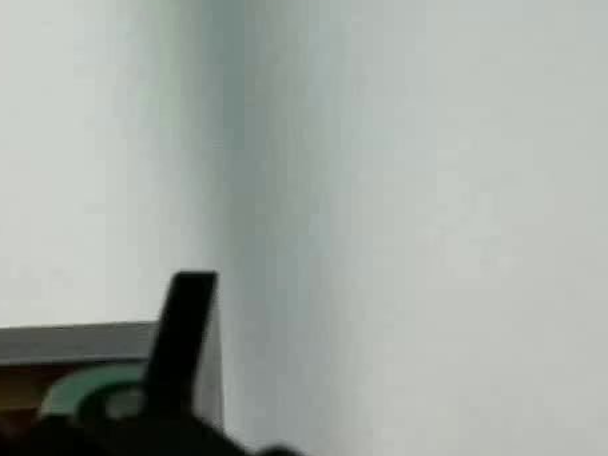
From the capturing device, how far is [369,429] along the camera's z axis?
0.483 meters

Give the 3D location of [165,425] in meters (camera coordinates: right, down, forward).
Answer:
(-0.016, 0.022, 0.111)

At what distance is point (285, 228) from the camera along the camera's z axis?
44.3 centimetres

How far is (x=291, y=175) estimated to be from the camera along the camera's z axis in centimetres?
43.4

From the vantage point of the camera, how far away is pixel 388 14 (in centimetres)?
41.5

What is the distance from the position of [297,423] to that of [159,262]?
10.6 cm

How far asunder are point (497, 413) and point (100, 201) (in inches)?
8.63

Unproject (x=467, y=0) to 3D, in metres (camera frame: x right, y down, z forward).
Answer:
(0.070, -0.097, 0.418)

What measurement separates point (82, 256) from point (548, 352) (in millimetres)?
226

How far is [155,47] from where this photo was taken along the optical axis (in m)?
0.408

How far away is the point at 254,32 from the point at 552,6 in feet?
0.424

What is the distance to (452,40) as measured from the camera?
0.422 m

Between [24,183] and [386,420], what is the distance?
0.675ft

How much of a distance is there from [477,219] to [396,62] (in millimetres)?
84

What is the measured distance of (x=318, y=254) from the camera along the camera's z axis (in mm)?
449

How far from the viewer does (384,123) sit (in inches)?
16.96

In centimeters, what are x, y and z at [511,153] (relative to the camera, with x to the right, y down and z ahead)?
(9.3, -3.4, 44.1)

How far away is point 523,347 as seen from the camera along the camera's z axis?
475 millimetres
